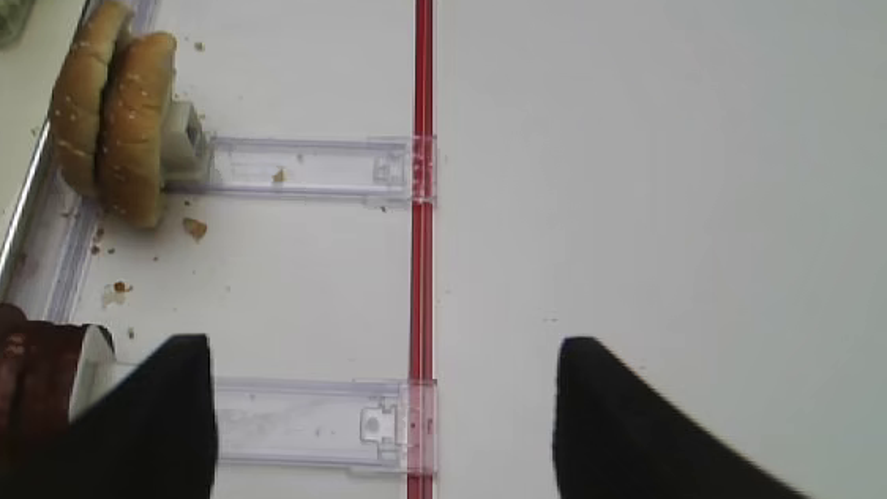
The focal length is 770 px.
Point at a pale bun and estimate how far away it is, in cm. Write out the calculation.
Position in the image: (78, 92)
Opposite edges: (67, 182), (101, 4)
Size in pixels = sqrt((101 - 67)^2 + (182 - 4)^2) = 181 px
Physical size ≈ 7.8 cm
Distance from the camera = focal length * physical size / size in pixels = 770 * 7.8 / 181 = 33.2 cm
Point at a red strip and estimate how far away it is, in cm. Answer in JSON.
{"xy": [419, 483], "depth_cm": 31.2}
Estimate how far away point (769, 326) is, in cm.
35.2
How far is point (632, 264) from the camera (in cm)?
36.8
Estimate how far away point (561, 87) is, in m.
0.426
